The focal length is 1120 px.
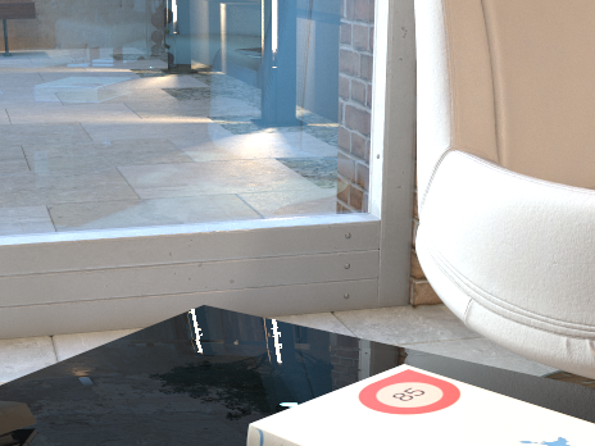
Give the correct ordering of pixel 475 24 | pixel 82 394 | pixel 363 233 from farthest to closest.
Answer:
1. pixel 363 233
2. pixel 475 24
3. pixel 82 394

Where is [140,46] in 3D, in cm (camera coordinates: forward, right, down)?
(260, -36, -39)

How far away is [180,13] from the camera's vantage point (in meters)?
2.61

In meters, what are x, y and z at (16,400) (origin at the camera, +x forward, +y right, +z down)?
(1.32, -0.34, 0.21)

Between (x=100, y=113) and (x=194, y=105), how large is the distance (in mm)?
219

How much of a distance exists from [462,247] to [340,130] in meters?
0.92

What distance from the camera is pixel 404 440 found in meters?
1.09

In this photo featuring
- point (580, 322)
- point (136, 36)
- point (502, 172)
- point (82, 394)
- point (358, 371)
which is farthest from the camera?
point (136, 36)

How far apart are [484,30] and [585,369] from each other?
0.82 m

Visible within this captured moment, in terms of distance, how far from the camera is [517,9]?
7.39ft

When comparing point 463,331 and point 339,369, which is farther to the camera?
point 463,331

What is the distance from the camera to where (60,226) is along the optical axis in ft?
8.65

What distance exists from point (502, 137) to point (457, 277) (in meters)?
0.37

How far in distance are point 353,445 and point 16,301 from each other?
1666mm

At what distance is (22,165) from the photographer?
8.47ft

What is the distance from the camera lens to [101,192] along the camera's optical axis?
8.69 feet

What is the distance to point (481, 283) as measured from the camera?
6.03 ft

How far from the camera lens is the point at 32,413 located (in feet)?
4.22

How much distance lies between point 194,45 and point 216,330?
119 cm

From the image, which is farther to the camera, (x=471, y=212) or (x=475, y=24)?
(x=475, y=24)

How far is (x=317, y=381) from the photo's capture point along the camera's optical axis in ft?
4.58

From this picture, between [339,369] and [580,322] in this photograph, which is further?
[580,322]

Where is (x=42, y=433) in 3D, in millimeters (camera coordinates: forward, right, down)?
(1227, -286, 236)
